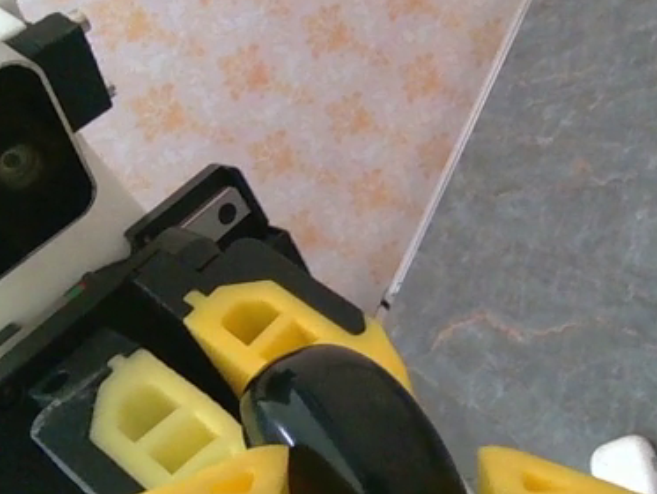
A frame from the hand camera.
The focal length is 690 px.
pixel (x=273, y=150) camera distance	74 cm.
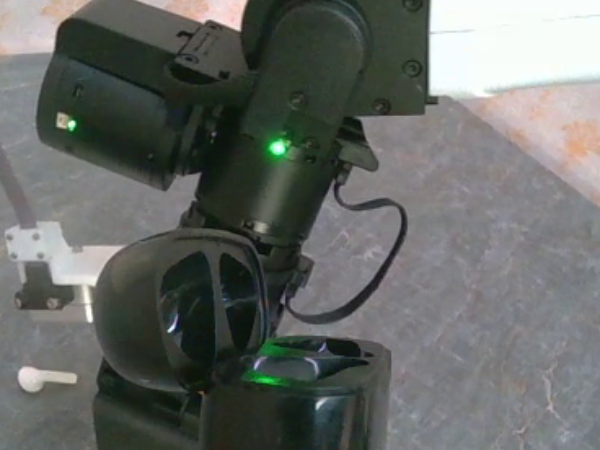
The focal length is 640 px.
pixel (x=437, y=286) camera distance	56 cm.
